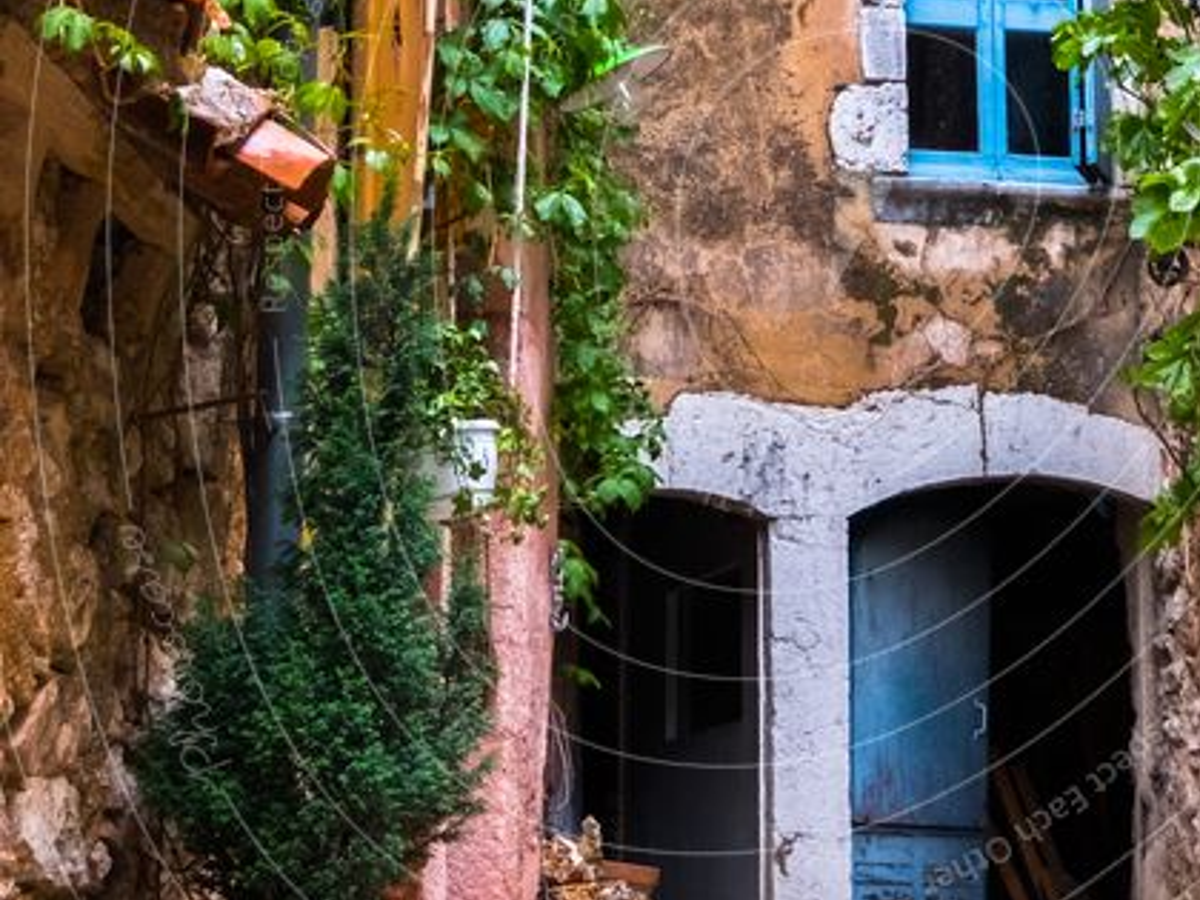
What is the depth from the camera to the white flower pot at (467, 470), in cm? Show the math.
Opposite edges: (462, 419), (462, 515)
Actual size across the view ≈ 21.9 cm
Size in the image = 515 - 419 = 96 px
Focal length ≈ 2920 px
Distance from the camera = focal length · actual size / size in the image = 2920 · 21.9 / 96 = 666.1 cm
